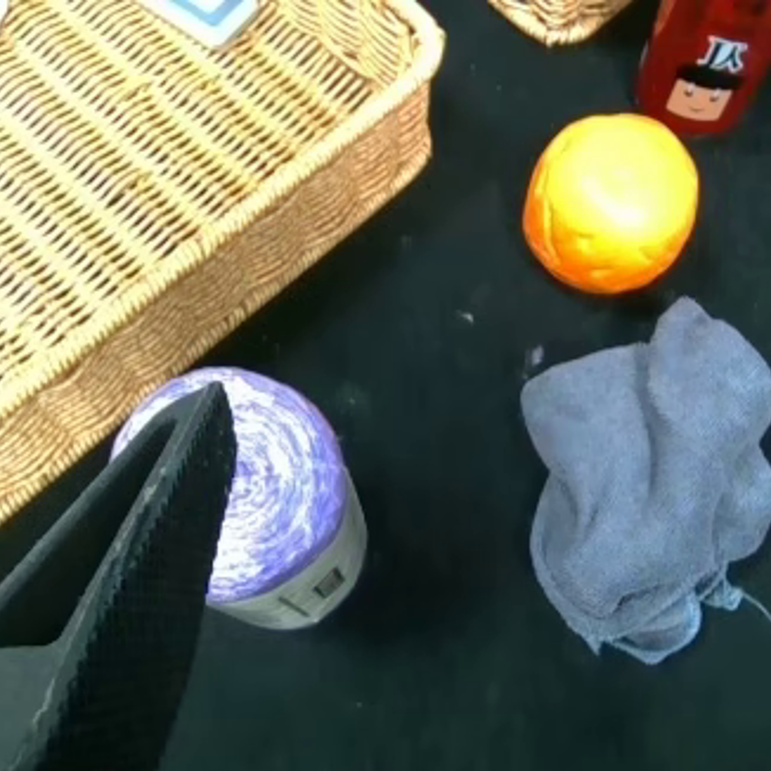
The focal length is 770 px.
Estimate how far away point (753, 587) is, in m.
0.31
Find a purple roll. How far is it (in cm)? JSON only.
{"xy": [287, 566], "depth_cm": 19.6}
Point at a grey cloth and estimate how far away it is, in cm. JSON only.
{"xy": [649, 415], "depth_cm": 27.9}
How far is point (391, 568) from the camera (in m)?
0.30
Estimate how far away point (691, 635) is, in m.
0.29
